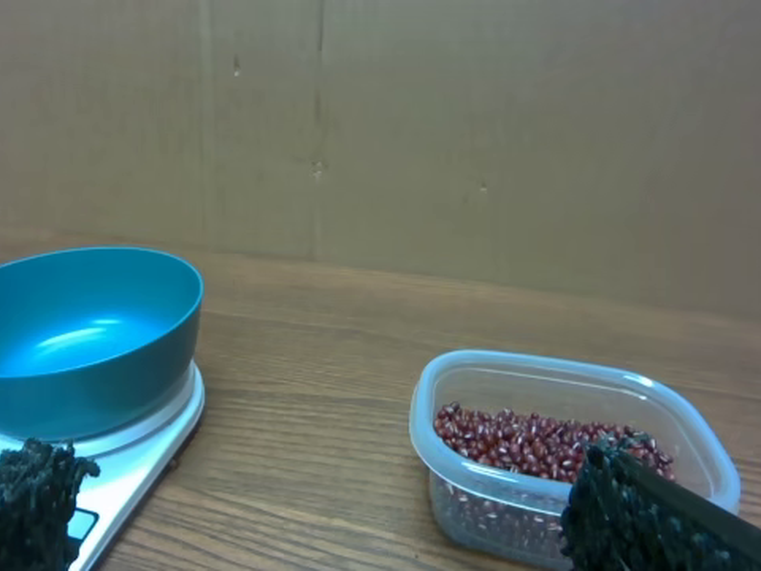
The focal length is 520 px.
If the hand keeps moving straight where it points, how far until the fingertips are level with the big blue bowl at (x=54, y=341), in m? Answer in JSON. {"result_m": 0.260}
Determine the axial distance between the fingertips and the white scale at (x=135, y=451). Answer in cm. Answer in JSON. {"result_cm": 17.3}
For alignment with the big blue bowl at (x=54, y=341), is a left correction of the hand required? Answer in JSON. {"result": true}
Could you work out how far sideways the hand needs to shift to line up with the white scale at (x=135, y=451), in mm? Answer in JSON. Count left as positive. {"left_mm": 122}
